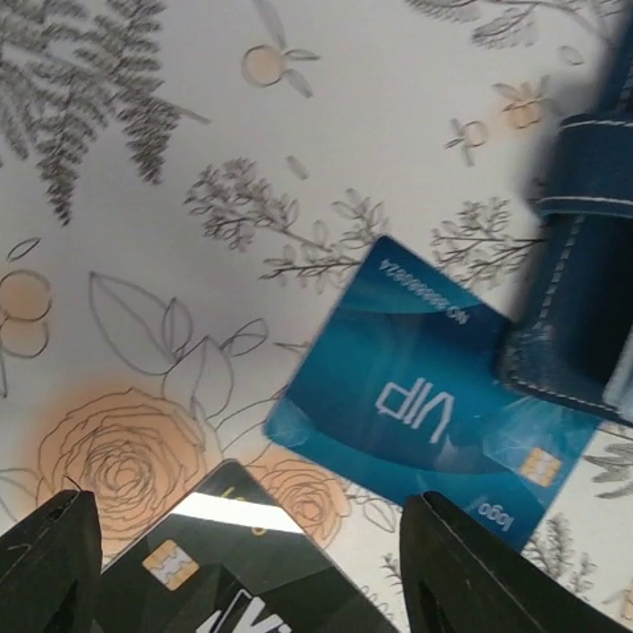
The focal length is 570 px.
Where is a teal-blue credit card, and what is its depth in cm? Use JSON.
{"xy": [397, 409], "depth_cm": 13.7}
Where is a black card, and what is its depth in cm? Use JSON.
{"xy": [226, 572], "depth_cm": 13.4}
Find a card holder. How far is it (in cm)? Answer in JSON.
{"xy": [629, 145], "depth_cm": 12.1}
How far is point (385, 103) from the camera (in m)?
0.124
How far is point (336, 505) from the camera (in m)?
0.139
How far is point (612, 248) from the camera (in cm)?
13.3
